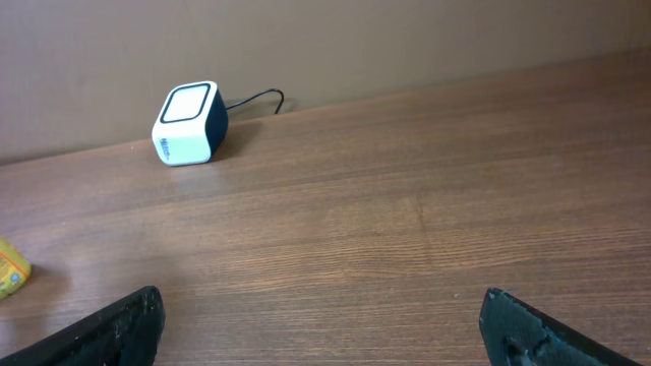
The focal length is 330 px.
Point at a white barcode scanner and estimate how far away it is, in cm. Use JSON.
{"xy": [190, 126], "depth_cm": 47.6}
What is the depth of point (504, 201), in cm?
31.5
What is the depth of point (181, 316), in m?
0.280
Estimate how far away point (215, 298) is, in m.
0.288
